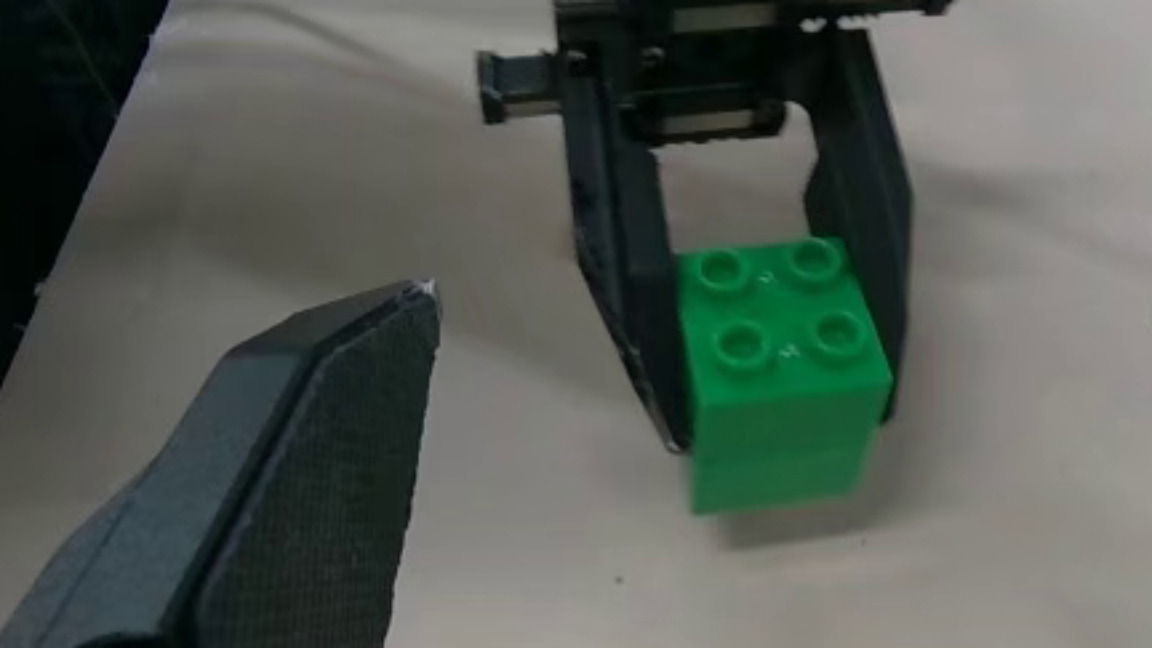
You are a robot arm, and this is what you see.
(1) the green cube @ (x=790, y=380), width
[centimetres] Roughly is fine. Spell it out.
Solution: three centimetres
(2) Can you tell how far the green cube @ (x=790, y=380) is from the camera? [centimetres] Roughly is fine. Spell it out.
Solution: eighteen centimetres
